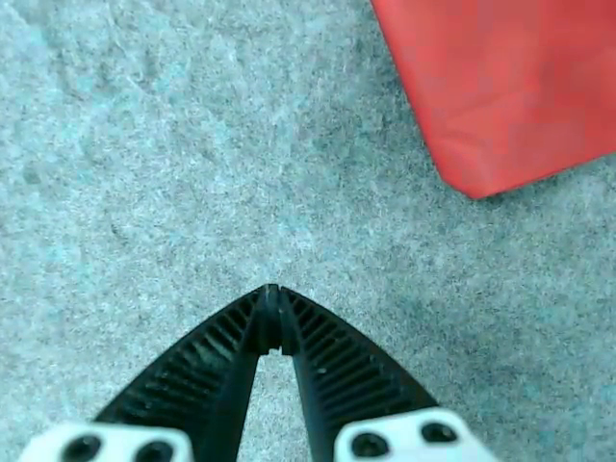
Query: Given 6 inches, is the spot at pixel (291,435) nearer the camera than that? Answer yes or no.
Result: No.
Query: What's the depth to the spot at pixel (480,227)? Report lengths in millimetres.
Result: About 185 millimetres.
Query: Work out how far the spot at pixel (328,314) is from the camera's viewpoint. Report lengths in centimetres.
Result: About 11.5 centimetres.
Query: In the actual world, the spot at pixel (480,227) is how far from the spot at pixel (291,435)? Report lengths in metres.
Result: About 0.122 metres.
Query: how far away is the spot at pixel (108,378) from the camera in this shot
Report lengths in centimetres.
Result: About 19.5 centimetres.
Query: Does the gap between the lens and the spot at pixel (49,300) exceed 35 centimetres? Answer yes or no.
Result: No.
